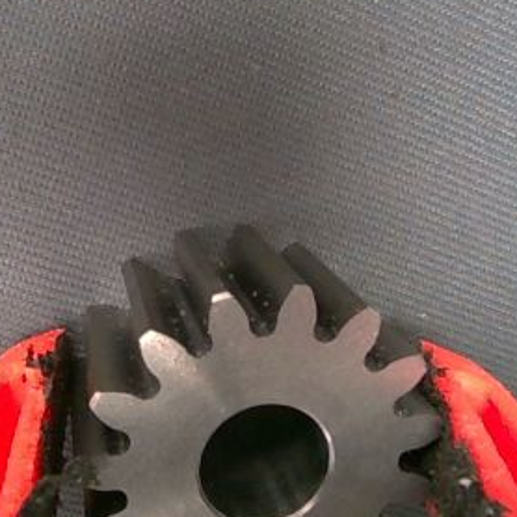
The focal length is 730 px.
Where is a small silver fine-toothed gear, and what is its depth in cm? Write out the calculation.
Pixel: (274, 488)
Opposite edges: (79, 420), (437, 429)
Size in pixels = √((437 - 79)² + (429 - 420)²) = 358 px
True size ≈ 4.0 cm
Distance = focal length × true size / size in pixels = 730 × 4.0 / 358 = 8.2 cm
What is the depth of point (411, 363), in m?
0.079
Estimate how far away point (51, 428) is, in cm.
7.9
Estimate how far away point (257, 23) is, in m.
0.098
